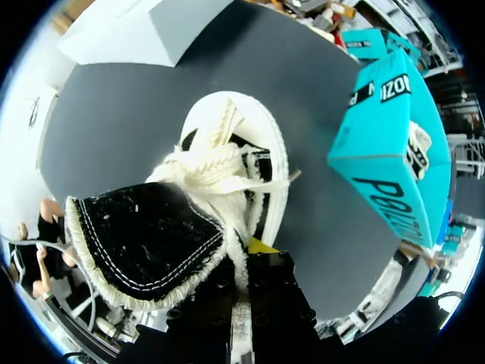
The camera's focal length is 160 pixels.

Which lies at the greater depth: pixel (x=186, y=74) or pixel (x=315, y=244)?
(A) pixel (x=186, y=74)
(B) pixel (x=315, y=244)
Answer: B
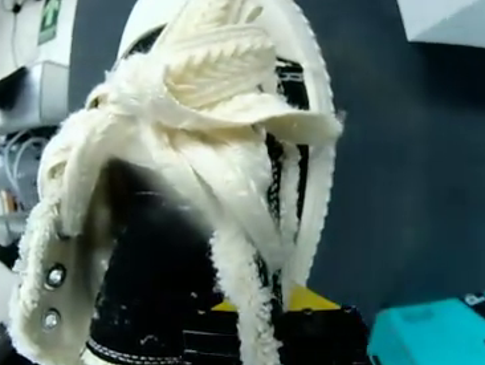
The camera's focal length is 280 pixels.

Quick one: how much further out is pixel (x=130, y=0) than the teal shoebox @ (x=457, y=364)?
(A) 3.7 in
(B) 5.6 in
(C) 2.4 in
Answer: A
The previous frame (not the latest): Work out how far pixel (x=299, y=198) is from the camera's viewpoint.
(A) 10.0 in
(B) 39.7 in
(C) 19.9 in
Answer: A
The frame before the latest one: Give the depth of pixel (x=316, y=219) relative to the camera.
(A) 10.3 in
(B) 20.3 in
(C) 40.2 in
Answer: A
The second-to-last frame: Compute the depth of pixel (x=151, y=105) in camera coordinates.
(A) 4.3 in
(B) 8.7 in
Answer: B
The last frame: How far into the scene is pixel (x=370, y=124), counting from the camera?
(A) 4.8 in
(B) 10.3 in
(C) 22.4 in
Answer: B
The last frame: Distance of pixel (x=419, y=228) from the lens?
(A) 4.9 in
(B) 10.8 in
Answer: B
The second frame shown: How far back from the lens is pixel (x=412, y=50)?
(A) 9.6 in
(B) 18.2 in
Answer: A
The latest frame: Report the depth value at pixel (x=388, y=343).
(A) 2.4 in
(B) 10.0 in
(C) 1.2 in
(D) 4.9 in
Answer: B
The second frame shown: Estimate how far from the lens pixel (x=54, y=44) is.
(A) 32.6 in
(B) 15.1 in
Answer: A
